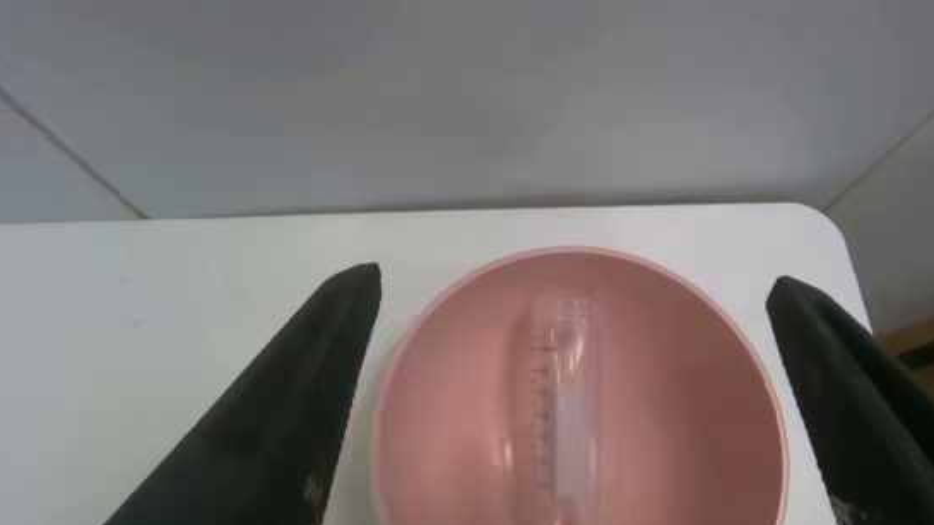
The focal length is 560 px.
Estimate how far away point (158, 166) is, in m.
0.25
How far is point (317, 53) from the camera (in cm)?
19.7
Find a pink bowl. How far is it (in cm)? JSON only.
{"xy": [691, 462], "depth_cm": 23.8}
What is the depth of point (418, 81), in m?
0.21
